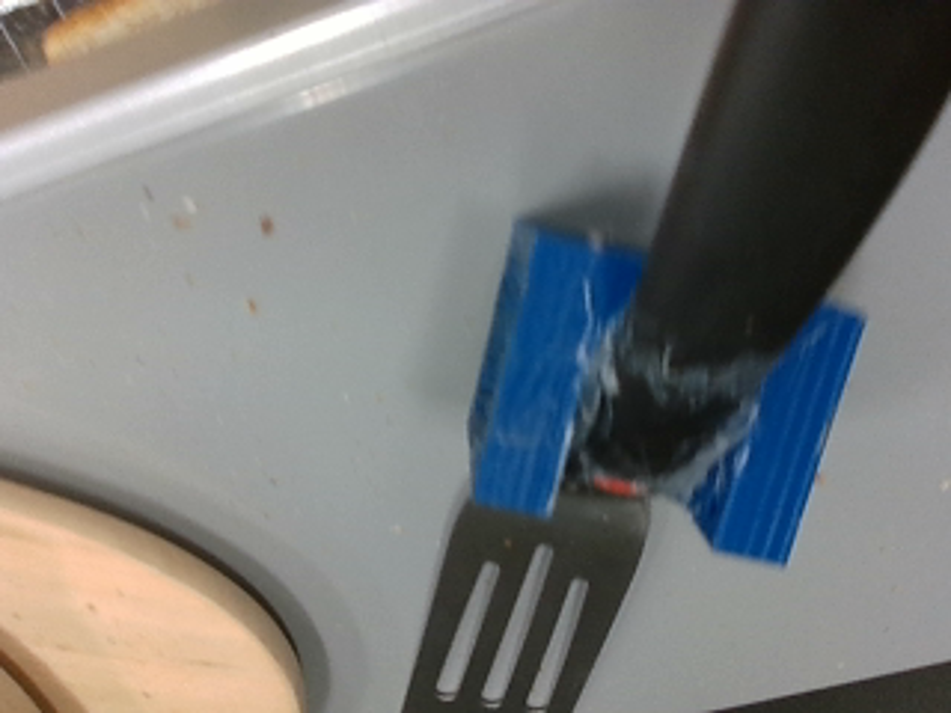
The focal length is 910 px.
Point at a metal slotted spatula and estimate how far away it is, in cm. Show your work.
Location: (530, 589)
Opposite edges: (440, 582), (609, 629)
Size in pixels = √((609 − 440)² + (629 − 582)²) = 175 px
Real size ≈ 4.2 cm
Depth = focal length × real size / size in pixels = 910 × 4.2 / 175 = 21.8 cm
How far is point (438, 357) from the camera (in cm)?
18.0
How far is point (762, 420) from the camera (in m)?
0.14
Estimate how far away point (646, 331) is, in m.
0.12
